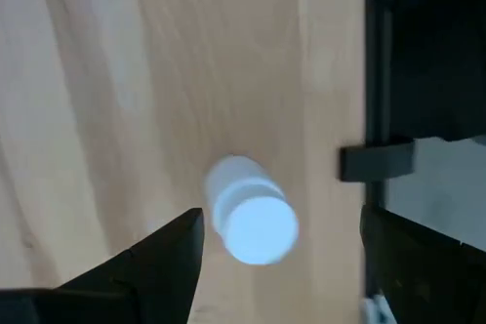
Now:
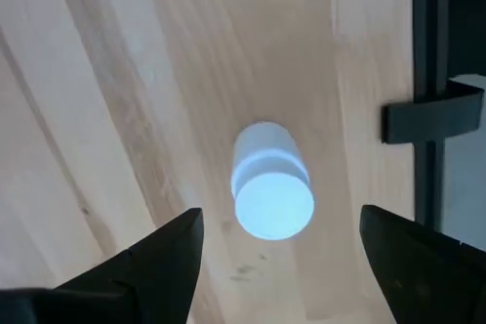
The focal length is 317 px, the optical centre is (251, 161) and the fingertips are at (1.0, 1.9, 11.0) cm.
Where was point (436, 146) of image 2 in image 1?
[382, 185]
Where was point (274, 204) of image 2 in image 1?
[261, 228]
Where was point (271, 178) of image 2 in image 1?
[260, 202]
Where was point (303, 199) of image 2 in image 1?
[287, 223]
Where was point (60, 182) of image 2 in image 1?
[3, 211]
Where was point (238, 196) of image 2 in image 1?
[228, 221]
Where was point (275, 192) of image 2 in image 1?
[264, 216]
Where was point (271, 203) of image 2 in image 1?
[258, 227]
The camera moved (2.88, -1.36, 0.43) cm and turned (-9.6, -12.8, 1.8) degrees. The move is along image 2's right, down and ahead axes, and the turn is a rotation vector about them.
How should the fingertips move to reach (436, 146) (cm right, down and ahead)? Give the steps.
Same point in image 1: (382, 185)
Lens distortion: small
Corrected for the turn = (382, 185) rotated by (9.6, 12.8, -1.8) degrees = (476, 125)
Disparity in x = 476 - 436 = 40 px
Pixels from centre = 476 - 251 = 225 px
Depth = (focal length * move right - pixels from centre * move ahead) / disparity = (317 * 2.88 - 225 * 0.43) / 40 = (912.96 - 96.75) / 40 = 816.21 / 40 = 20.4 cm
Right of the camera = (x - centre x) * depth / focal length = (436 - 251) * 20.4 / 317 = 11.9 cm
Down from the camera = (y - centre y) * depth / focal length = (146 - 161) * 20.4 / 317 = -1.0 cm
From the fingertips = (right, down, depth) - fingertips = (11.9, -1.0, 20.4) - (1.0, 1.9, 11.0) = (10.9, -2.9, 9.4) cm
Would the fingertips close on that exact spot? no
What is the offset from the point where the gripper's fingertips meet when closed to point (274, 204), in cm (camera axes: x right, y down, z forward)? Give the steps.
Same point in image 1: (261, 228)
Lens distortion: small
Corrected for the turn = (261, 228) rotated by (9.6, 12.8, -1.8) degrees = (334, 174)
Disparity in x = 334 - 274 = 60 px
Pixels from centre = 334 - 251 = 83 px
Depth = (focal length * move right - pixels from centre * move ahead) / disparity = (317 * 2.88 - 83 * 0.43) / 60 = (912.96 - 35.69) / 60 = 877.27 / 60 = 14.6 cm
Right of the camera = (x - centre x) * depth / focal length = (274 - 251) * 14.6 / 317 = 1.1 cm
Down from the camera = (y - centre y) * depth / focal length = (204 - 161) * 14.6 / 317 = 2.0 cm
From the fingertips = (right, down, depth) - fingertips = (1.1, 2.0, 14.6) - (1.0, 1.9, 11.0) = (0.1, 0.1, 3.6) cm
Would the fingertips close on that exact spot? no
